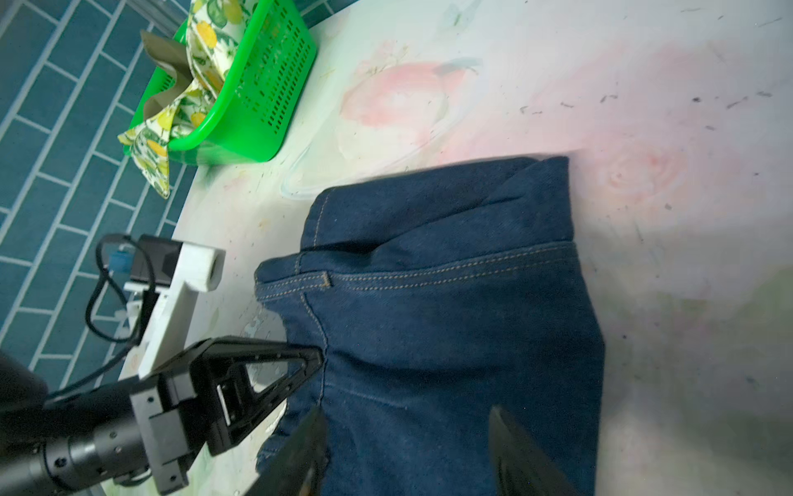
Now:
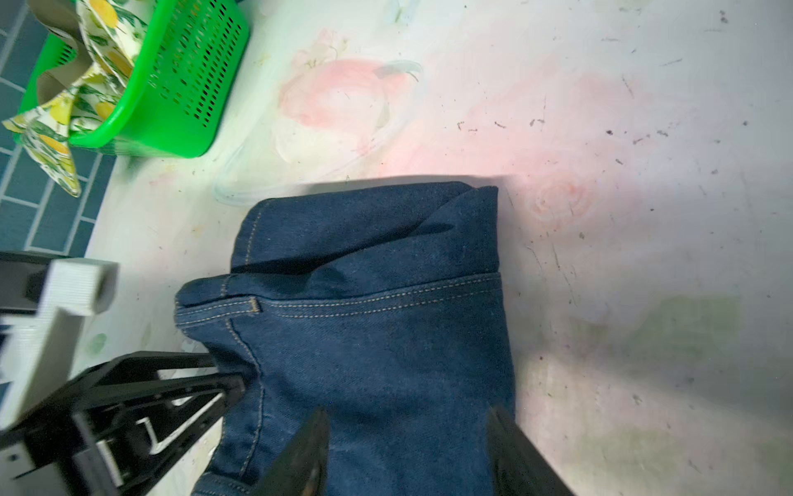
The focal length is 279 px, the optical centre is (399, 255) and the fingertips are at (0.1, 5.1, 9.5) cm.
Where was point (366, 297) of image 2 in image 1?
[435, 268]
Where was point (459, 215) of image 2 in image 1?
[530, 183]
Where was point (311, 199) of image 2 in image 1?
[374, 183]
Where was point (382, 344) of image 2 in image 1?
[453, 313]
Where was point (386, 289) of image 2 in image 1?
[456, 259]
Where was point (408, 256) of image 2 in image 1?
[478, 226]
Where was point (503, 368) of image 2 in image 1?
[587, 337]
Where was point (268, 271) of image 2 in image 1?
[336, 249]
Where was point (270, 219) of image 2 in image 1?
[336, 202]
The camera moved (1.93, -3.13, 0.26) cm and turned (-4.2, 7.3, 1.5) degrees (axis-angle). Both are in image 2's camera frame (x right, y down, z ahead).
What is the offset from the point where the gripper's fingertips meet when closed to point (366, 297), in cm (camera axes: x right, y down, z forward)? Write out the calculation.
In image 1: (435, 268)
Lens distortion: small
Corrected for the turn = (435, 268) rotated by (4.2, -7.3, -1.5) degrees = (399, 247)
Parallax in y = 247 - 297 = -50 px
Pixels from centre = 247 - 255 = -8 px
Depth = (focal length * move down - pixels from centre * move ahead) / parallax = (279 * (-3.13) - (-8) * 0.26) / (-50) = (-873.27 - (-2.08)) / (-50) = -871.19 / (-50) = 17.4 cm
Right of the camera = (x - centre x) * depth / focal length = (366 - 399) * 17.4 / 279 = -2.1 cm
Down from the camera = (y - centre y) * depth / focal length = (297 - 255) * 17.4 / 279 = 2.6 cm
From the fingertips = (right, down, depth) - fingertips = (-2.1, 2.6, 17.4) - (0.1, 5.1, 9.5) = (-2.2, -2.5, 7.9) cm
Would closing now pinch that exact spot? no
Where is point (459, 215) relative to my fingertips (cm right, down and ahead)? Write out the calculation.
In image 1: (530, 183)
Lens distortion: small
Corrected for the turn = (530, 183) rotated by (4.2, -7.3, -1.5) degrees = (489, 162)
Parallax in y = 162 - 215 = -53 px
Pixels from centre = 162 - 255 = -93 px
Depth = (focal length * move down - pixels from centre * move ahead) / parallax = (279 * (-3.13) - (-93) * 0.26) / (-53) = (-873.27 - (-24.18)) / (-53) = -849.09 / (-53) = 16.0 cm
Right of the camera = (x - centre x) * depth / focal length = (459 - 399) * 16.0 / 279 = 3.4 cm
Down from the camera = (y - centre y) * depth / focal length = (215 - 255) * 16.0 / 279 = -2.3 cm
From the fingertips = (right, down, depth) - fingertips = (3.4, -2.3, 16.0) - (0.1, 5.1, 9.5) = (3.3, -7.4, 6.5) cm
Would closing now pinch that exact spot? no
